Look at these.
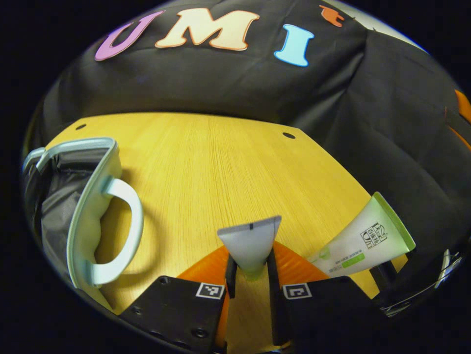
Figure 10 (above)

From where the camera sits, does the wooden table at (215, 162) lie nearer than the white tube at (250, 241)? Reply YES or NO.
NO
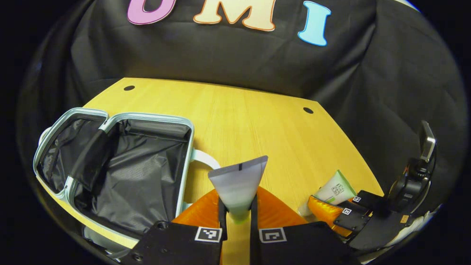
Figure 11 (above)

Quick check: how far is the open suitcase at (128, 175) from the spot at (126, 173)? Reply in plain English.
I get 0.9 centimeters.
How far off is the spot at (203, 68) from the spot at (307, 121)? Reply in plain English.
I'd say 51.5 centimeters.
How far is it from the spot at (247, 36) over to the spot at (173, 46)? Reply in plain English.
It comes to 31.5 centimeters.
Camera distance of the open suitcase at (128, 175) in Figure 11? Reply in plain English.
Roughly 25.5 centimeters.
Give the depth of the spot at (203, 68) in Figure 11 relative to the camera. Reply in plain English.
It's 61.7 centimeters away.
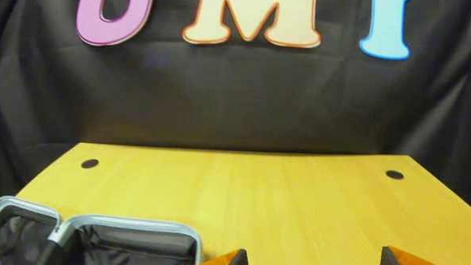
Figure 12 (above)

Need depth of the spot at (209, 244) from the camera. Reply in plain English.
36.6 centimeters from the camera.
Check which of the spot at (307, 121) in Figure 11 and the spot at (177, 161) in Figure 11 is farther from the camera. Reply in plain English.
Probably the spot at (307, 121) in Figure 11.
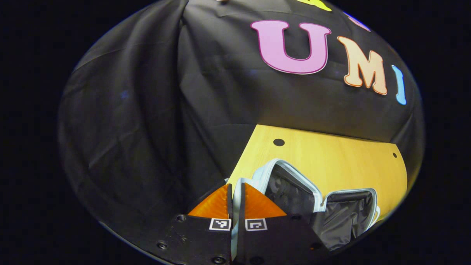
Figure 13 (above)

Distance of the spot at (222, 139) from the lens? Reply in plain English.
I'd say 76.3 centimeters.
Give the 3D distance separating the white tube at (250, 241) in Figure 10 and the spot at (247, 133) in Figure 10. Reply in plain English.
That's roughly 42.3 centimeters.
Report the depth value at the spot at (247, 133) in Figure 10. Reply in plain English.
It's roughly 46.7 centimeters from the lens.
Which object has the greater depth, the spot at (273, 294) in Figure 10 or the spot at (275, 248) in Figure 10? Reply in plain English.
My answer is the spot at (275, 248) in Figure 10.
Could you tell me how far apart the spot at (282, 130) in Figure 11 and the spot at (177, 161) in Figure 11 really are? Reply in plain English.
Around 33.4 centimeters, point to point.
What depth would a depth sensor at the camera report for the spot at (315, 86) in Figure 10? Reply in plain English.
Close to 52.7 centimeters.
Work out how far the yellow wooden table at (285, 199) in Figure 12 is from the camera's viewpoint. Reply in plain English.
It's about 48.0 centimeters away.
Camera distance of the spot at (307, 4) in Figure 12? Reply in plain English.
It's about 55.9 centimeters away.
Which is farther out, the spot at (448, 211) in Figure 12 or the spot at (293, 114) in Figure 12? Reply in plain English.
I think the spot at (293, 114) in Figure 12.
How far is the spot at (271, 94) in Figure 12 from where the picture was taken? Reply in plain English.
About 64.9 centimeters.
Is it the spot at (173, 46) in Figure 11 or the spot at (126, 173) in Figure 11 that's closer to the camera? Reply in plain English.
Looks like the spot at (126, 173) in Figure 11.
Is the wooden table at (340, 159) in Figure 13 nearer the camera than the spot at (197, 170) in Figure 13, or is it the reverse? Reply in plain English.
The wooden table at (340, 159) in Figure 13 is closer.
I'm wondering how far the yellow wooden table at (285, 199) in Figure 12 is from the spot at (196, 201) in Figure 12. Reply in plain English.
Around 17.7 centimeters.
